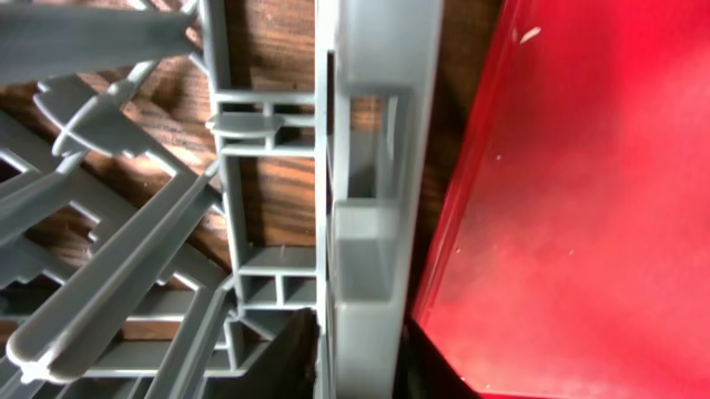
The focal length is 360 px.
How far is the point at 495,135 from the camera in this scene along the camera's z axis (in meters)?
0.144

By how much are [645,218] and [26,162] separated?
25.9 cm

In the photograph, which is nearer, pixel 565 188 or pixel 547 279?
pixel 565 188

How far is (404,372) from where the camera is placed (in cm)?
7.1

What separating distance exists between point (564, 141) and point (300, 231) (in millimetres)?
117

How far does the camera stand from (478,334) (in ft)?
0.633

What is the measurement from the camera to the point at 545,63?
133mm

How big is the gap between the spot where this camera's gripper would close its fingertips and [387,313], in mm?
37

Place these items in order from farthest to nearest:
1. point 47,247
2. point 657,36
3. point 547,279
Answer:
point 547,279, point 47,247, point 657,36

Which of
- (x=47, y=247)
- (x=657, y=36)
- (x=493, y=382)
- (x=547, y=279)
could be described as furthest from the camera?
(x=493, y=382)

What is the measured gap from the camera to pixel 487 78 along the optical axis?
0.440 ft

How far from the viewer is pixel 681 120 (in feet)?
0.476

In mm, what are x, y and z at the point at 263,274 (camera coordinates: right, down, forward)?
(-40, 32, 155)

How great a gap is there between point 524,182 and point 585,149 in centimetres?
2.7

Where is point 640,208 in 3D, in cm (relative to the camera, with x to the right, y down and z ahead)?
(13.1, 0.4, 16.3)

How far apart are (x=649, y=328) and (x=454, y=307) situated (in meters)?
0.115

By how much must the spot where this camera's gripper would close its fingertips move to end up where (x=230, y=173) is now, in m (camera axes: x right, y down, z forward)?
(-0.047, -0.044, 0.042)

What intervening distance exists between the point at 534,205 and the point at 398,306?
0.401ft

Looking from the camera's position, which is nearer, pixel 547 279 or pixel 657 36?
pixel 657 36

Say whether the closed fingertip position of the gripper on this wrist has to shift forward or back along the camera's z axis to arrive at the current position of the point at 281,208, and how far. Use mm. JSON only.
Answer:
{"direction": "forward", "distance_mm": 58}

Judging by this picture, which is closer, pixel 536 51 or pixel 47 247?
pixel 536 51

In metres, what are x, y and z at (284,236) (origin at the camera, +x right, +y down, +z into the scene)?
(-0.031, 0.016, 0.159)

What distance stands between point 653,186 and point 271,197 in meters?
0.168

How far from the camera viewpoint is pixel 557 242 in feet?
0.555

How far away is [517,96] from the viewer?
0.138 metres

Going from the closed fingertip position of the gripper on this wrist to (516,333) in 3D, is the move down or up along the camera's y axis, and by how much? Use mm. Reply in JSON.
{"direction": "down", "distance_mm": 39}

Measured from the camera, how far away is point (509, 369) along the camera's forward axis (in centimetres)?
20.7
